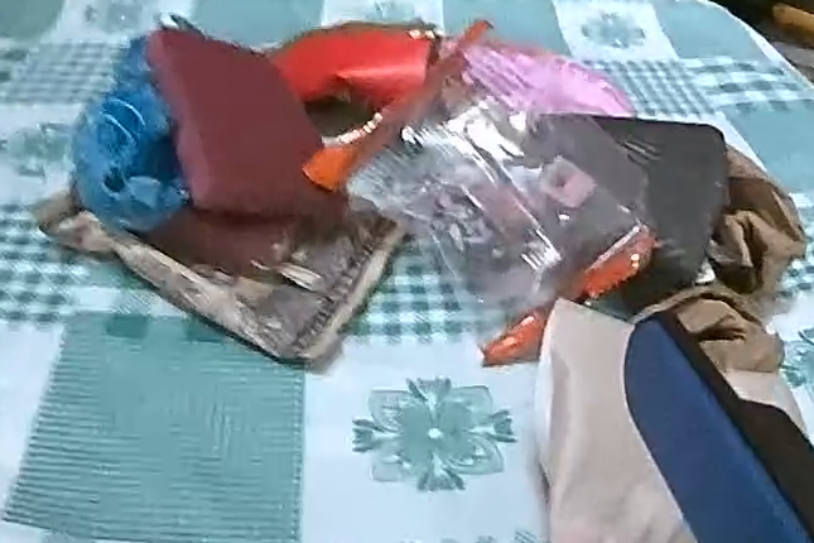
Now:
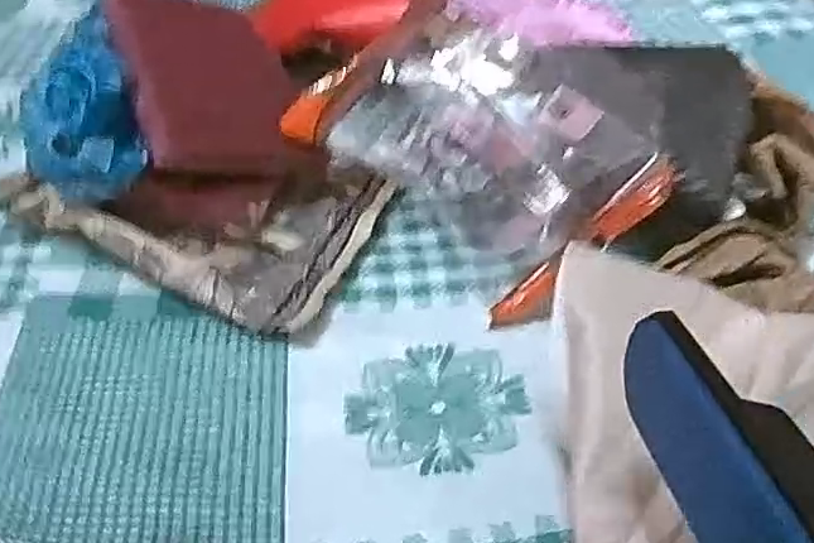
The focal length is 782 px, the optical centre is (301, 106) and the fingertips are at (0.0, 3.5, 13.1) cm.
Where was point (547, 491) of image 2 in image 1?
[527, 510]
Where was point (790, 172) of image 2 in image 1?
[758, 244]
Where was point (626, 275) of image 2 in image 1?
[607, 328]
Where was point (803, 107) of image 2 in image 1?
[775, 186]
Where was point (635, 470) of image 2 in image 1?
[605, 494]
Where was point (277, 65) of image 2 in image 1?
[300, 111]
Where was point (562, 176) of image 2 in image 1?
[555, 239]
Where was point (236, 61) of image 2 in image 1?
[267, 108]
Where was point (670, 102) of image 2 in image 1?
[655, 176]
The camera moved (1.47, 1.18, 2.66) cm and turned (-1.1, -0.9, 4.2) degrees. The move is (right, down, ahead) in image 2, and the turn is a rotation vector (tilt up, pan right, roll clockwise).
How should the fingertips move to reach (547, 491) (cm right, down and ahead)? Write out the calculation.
In image 1: (527, 510)
Lens distortion: too large to triangulate
Depth: about 16.7 cm
Right of the camera: about 6.0 cm
Down from the camera: about 9.4 cm
From the fingertips = (right, down, depth) - fingertips = (6.0, 9.4, 16.7) - (0.0, 3.5, 13.1) = (6.0, 5.9, 3.6) cm
Between the fingers? no
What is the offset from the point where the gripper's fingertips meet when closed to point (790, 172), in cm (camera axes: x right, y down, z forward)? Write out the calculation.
In image 1: (758, 244)
Lens distortion: too large to triangulate
Depth: about 21.2 cm
Right of the camera: about 15.5 cm
Down from the camera: about 2.1 cm
From the fingertips = (right, down, depth) - fingertips = (15.5, 2.1, 21.2) - (0.0, 3.5, 13.1) = (15.5, -1.4, 8.1) cm
Between the fingers? no
